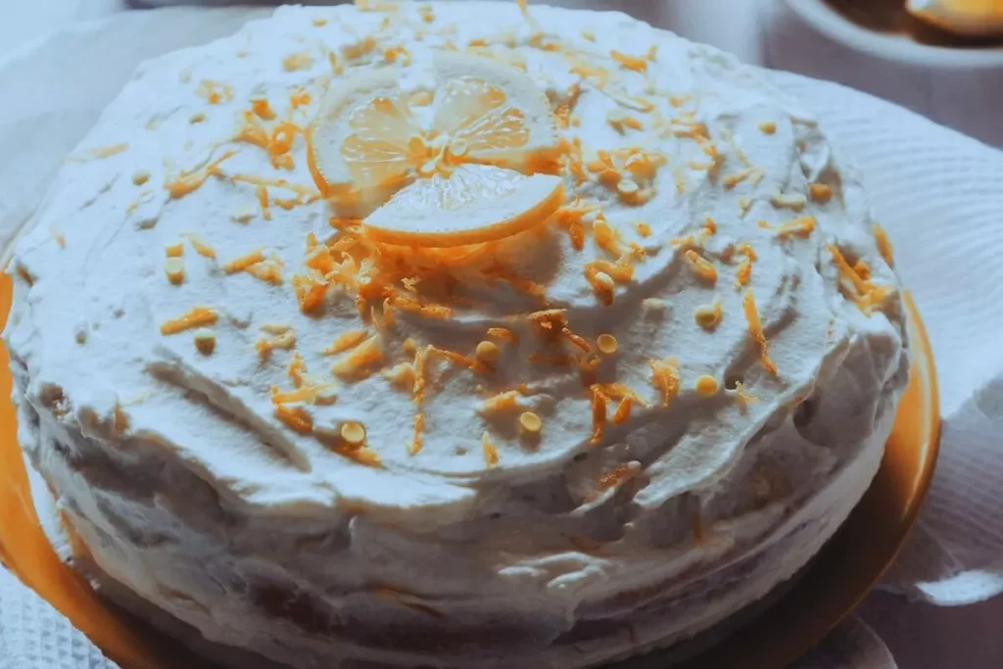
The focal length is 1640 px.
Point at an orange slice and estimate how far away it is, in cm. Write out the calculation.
Pixel: (426, 128)
Edges: (310, 153), (547, 105)
Apparent span = √((547 - 310)² + (153 - 105)²) = 242 px
Actual span ≈ 5.7 cm
Distance from the camera = focal length × actual span / apparent span = 1640 × 5.7 / 242 = 38.6 cm
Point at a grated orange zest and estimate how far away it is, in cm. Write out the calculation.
Pixel: (757, 331)
Edges: (745, 291), (774, 375)
Apparent span = √((774 - 745)² + (375 - 291)²) = 89 px
Actual span ≈ 2.0 cm
Distance from the camera = focal length × actual span / apparent span = 1640 × 2.0 / 89 = 36.9 cm
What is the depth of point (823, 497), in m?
0.362
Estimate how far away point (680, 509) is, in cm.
34.7
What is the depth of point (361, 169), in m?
0.378
